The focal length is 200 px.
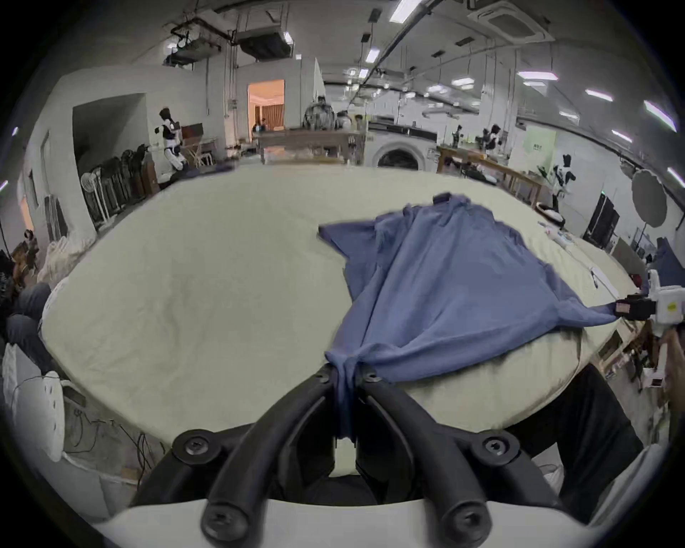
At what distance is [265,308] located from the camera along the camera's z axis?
240mm

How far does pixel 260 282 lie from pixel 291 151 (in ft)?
6.136

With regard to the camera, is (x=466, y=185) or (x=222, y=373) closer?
(x=222, y=373)

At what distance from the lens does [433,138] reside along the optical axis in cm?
126.5

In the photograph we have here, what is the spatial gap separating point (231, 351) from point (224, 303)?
2.79 inches

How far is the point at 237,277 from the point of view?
271mm

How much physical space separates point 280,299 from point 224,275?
0.103 m

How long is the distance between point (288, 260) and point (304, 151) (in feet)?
5.862

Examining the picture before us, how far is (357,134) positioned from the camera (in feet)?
4.412

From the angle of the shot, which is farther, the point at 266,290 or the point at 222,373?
the point at 266,290

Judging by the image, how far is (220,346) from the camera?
0.195 metres

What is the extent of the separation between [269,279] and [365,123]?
1479 millimetres

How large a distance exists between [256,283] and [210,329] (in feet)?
0.293

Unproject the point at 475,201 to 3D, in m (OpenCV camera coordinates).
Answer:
(0.522, -0.290, 0.655)

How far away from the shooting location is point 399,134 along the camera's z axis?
1250mm

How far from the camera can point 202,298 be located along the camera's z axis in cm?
23.7

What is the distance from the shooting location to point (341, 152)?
1.571 metres

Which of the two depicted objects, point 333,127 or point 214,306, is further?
point 333,127

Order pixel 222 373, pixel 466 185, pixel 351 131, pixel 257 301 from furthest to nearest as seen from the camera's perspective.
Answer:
1. pixel 351 131
2. pixel 466 185
3. pixel 257 301
4. pixel 222 373

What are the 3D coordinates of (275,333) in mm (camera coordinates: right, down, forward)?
(-77, 67, 218)

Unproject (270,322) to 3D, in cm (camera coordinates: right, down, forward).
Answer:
(-8.6, 5.6, 22.7)

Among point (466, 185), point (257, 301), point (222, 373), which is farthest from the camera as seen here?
point (466, 185)

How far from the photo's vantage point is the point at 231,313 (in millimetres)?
227
